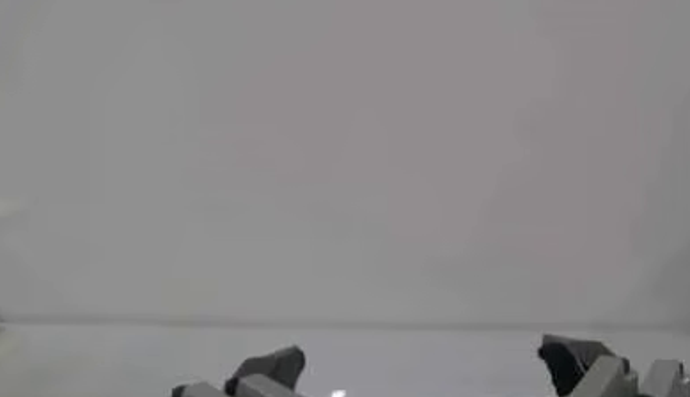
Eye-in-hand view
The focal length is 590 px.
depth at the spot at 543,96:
0.531 m.
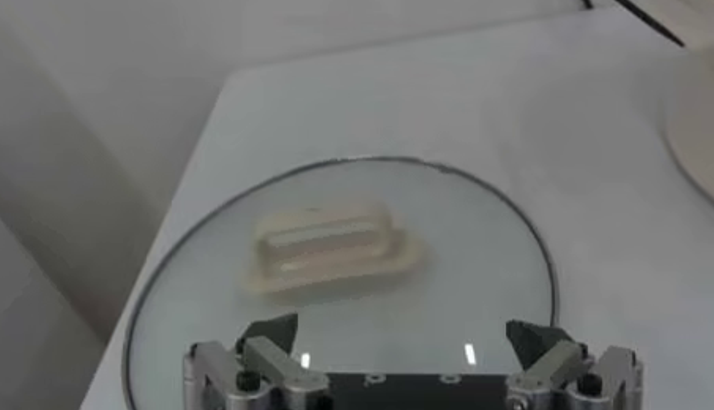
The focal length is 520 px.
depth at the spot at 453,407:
0.149 m.
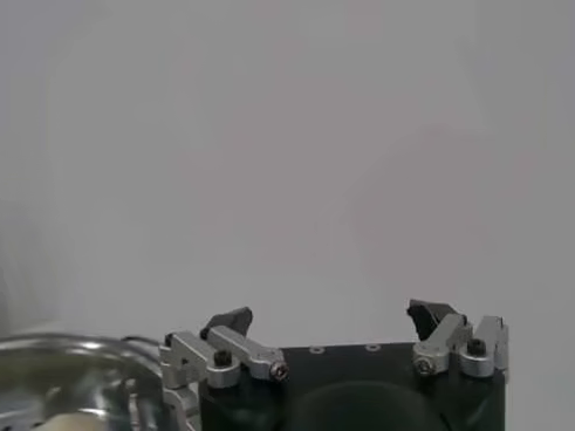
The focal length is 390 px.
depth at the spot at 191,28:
0.532 m.
